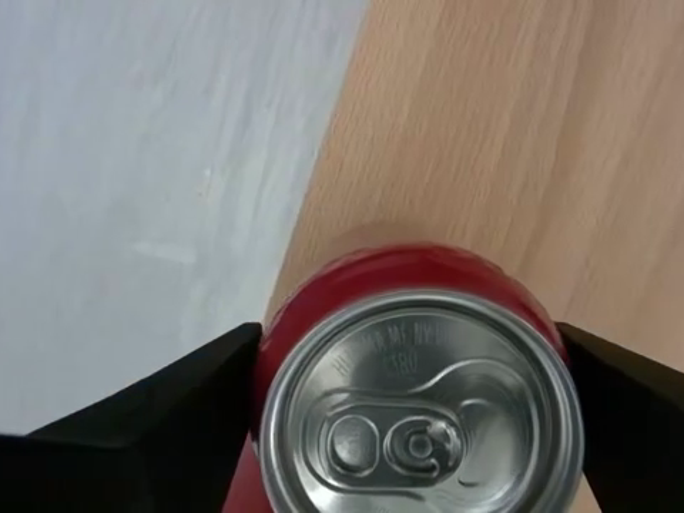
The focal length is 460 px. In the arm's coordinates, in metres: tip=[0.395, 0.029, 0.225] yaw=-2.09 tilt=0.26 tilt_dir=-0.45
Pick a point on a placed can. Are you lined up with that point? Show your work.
Placed can: pixel (418, 399)
Spot straight below the gripper: (397, 341)
Gap right in the image ≈ 0.001 m
Gap up in the image ≈ -0.003 m
Image right, in the arm's axes = (cos(yaw), sin(yaw)) = (cos(-2.09), sin(-2.09)) = (-0.496, -0.868)
Image up, in the arm's axes = (-sin(yaw), cos(yaw)) = (0.868, -0.496)
Move = gap right * image right + gap up * image up = 0.001 * (-0.496, -0.868) + (-0.003) * (0.868, -0.496) = (-0.003, 0.001) m
Goal = tip + move = (0.395, 0.029) + (-0.003, 0.001) = (0.392, 0.030) m
Distance to move = sqrt((-0.003)^2 + 0.001^2) = 0.003 m
Lined up (within 0.02 m)? 0.003 < 0.02, so yes
